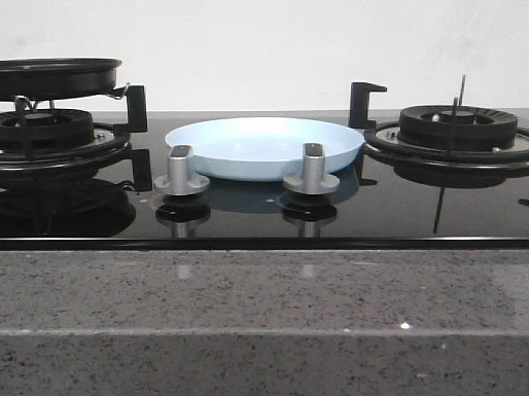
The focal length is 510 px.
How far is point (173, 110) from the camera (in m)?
0.790
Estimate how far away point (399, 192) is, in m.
0.829
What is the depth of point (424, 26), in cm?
74.0
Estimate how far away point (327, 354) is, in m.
0.237
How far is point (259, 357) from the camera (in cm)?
23.9
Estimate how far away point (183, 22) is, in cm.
74.5
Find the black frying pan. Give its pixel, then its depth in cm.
(12, 78), 43.8 cm
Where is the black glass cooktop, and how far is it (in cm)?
(379, 204), 83.5 cm
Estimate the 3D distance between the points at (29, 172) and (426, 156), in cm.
36.1
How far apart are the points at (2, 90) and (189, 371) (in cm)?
33.4
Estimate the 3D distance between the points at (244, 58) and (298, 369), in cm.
62.1
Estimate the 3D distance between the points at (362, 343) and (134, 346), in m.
0.106
